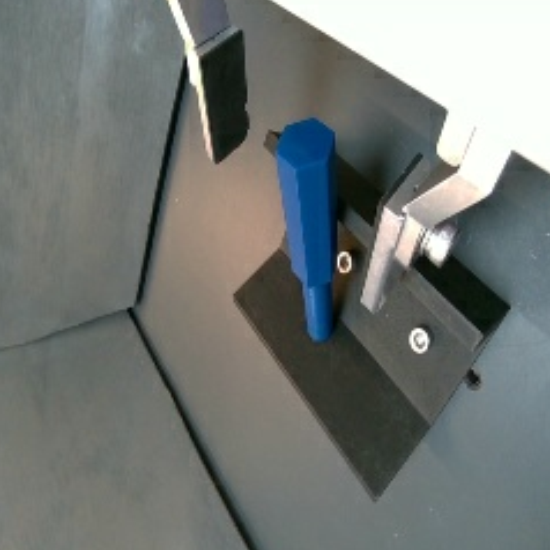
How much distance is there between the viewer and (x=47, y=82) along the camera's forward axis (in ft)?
1.009

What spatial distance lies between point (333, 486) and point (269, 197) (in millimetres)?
152

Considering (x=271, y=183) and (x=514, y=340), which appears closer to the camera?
(x=514, y=340)

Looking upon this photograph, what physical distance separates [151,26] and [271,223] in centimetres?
15.8

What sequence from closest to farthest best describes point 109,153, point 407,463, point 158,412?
1. point 407,463
2. point 109,153
3. point 158,412

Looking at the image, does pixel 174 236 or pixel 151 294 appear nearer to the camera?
pixel 174 236

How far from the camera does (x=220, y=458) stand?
0.317 metres

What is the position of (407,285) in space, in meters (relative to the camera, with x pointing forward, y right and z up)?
(0.142, 0.052, -0.003)

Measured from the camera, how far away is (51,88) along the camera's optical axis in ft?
1.015

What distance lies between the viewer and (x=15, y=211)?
1.164 feet

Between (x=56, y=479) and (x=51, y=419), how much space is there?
4.9 centimetres

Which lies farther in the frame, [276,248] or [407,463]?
[276,248]

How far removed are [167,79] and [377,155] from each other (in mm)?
193

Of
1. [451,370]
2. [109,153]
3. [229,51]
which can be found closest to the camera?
[229,51]

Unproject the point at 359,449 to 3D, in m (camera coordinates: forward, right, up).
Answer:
(0.180, 0.043, -0.066)

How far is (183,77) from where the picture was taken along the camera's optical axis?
30.6 centimetres

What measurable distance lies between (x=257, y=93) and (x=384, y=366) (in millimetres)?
161

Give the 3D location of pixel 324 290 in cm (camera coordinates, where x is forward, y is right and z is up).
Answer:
(17.9, 2.5, -0.6)

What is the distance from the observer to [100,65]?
11.81 inches

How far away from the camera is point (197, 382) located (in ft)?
1.091

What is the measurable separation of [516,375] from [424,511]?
0.077 metres

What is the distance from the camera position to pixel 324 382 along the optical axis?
198 millimetres

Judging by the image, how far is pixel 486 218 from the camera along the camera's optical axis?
16.4 centimetres
